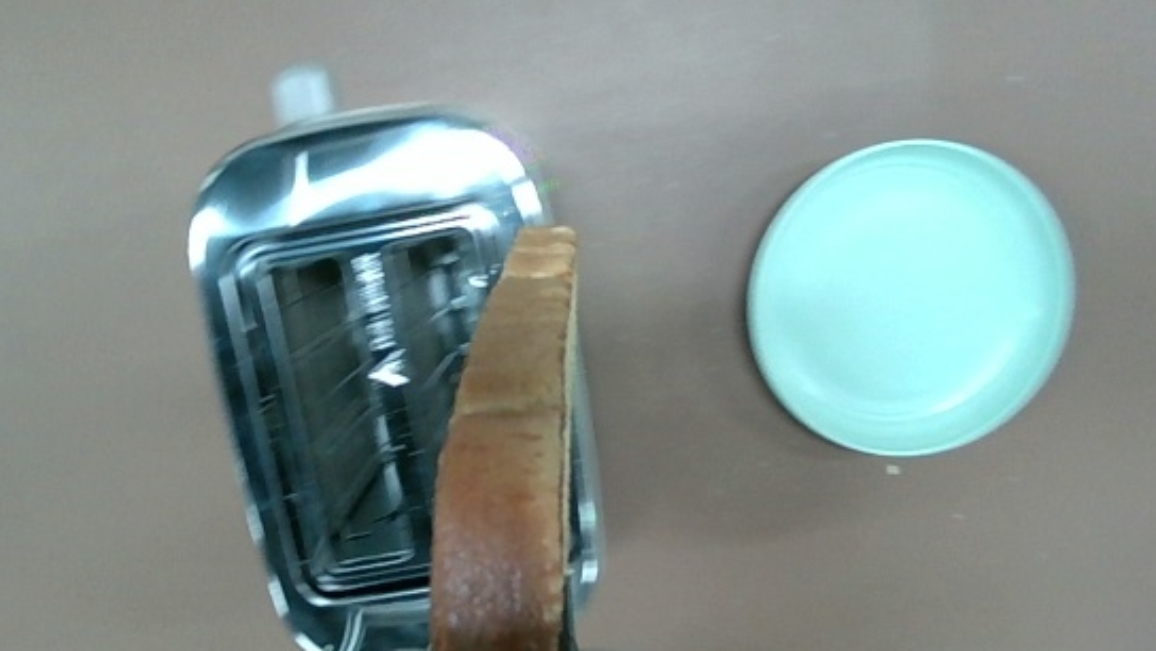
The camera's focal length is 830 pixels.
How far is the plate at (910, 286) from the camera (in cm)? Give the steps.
Actual span ≈ 20.2 cm
Opposite edges: (749, 297), (1072, 297)
Apparent span = 1072 - 749 = 323 px
Depth = focal length × actual span / apparent span = 830 × 20.2 / 323 = 51.9 cm
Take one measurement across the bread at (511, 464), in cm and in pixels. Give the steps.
Actual span ≈ 2.0 cm
Opposite edges: (440, 462), (568, 467)
Apparent span = √((568 - 440)² + (467 - 462)²) = 128 px
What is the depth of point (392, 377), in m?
0.353
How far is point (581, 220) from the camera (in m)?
0.523
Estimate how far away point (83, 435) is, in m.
0.541
